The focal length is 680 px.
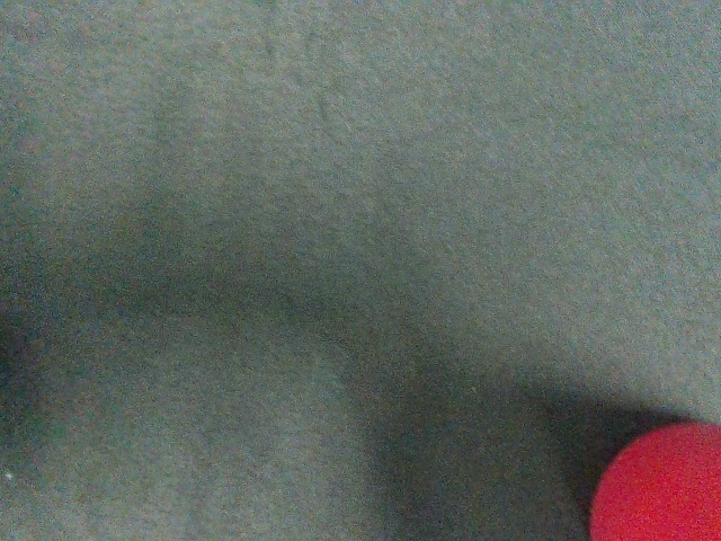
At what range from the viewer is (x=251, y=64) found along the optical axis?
20.0cm

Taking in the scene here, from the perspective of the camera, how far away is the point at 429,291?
7.83 inches

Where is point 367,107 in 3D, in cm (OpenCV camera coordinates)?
(0.2, -4.8, 20.0)

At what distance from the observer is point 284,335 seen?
20.0 centimetres

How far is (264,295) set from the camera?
200 mm

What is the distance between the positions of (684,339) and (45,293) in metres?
0.18

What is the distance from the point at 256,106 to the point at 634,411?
140 millimetres

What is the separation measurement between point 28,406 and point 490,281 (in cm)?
13.9

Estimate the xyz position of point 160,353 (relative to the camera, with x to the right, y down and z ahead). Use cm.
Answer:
(-5.9, 2.4, 20.1)

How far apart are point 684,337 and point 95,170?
0.18 meters

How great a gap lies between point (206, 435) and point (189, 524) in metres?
0.03

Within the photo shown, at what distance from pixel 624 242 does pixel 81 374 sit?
161 millimetres

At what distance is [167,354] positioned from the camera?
200 mm

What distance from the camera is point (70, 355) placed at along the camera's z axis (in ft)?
0.66

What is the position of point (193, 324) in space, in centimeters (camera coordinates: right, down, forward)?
(-4.9, 1.5, 20.0)

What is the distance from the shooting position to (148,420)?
0.20m

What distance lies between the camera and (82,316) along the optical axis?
20.1 cm

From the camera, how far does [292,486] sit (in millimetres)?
200
